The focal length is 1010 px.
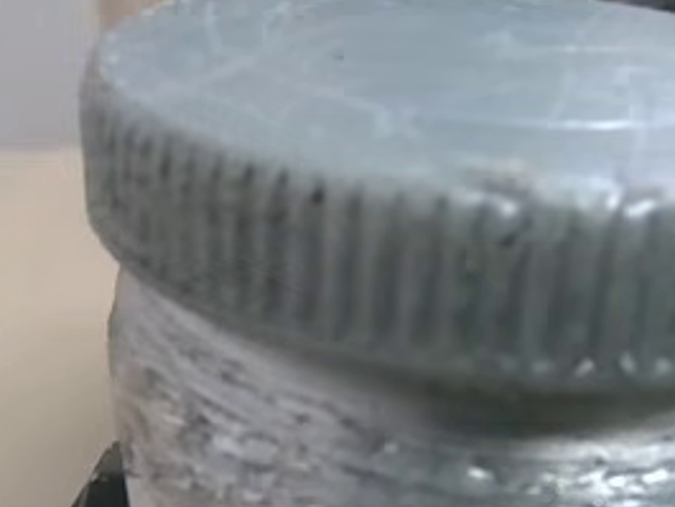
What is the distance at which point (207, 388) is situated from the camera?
0.055m

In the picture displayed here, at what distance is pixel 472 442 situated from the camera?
0.170 ft

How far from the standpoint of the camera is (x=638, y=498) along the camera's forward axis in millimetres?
52

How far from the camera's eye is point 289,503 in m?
0.053

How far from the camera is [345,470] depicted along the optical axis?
0.053 metres

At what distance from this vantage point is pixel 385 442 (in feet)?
0.171

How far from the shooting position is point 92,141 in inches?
2.30

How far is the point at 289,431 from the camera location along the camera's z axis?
0.174 feet

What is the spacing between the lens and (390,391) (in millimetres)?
52
